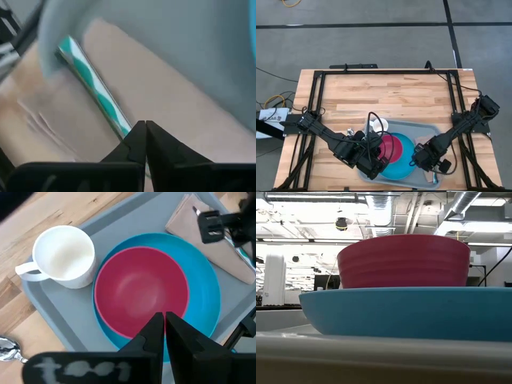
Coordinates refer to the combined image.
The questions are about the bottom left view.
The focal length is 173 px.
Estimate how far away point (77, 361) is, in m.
0.035
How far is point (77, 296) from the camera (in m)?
0.332
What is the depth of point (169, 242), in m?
0.372
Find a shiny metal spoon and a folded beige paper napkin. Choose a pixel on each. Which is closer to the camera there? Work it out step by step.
Shiny metal spoon: pixel (0, 346), depth ~ 29.0 cm
Folded beige paper napkin: pixel (212, 252), depth ~ 39.8 cm
Compare the depths: 29.0 < 39.8
Closer: shiny metal spoon
